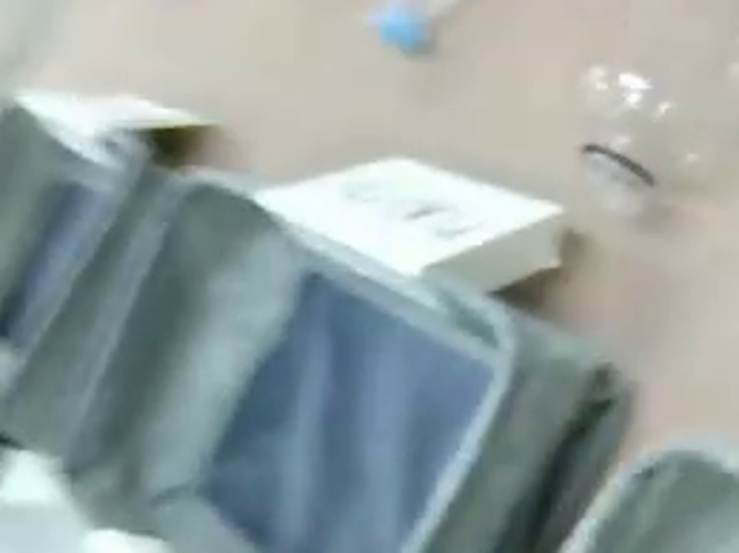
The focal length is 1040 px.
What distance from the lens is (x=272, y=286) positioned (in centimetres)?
62.8

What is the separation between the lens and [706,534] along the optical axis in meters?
0.392

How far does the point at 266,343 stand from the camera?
2.162 feet

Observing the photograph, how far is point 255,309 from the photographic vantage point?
627 mm

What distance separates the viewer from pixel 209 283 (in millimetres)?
622

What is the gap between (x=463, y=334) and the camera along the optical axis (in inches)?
21.64
